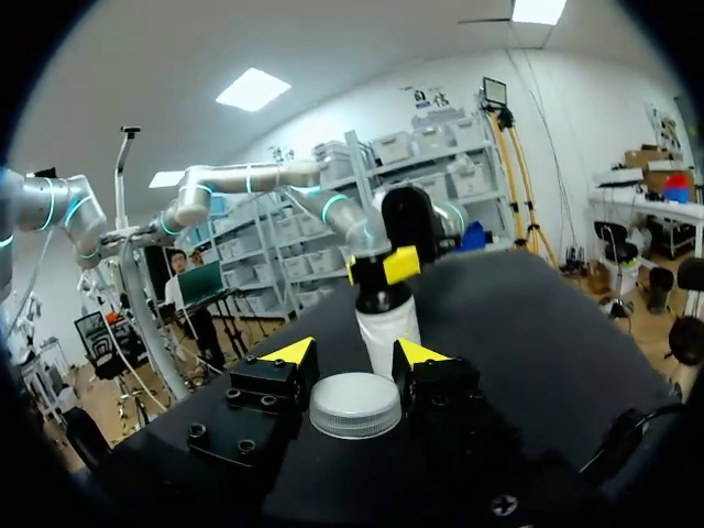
Is the spot at column 374, row 62 out past 400 cm from the camera? Return a boolean.
False
Between the spot at column 407, row 288 and the spot at column 494, row 83, how much farther out is the latter in cm? Tell me briefly.
Something like 86.5 cm.
how much behind the spot at column 451, row 266 is the spot at column 241, row 224
Use cm. Tell me briefly.
Around 208.4 cm, I think.
Checking: how far is the spot at column 537, row 289 from my camera right now in cm? Tell me briefly.
36.3 cm or so.
Let me know the depth of the spot at column 304, row 172. Use cm. Tell me briefly.
Maybe 68.6 cm.
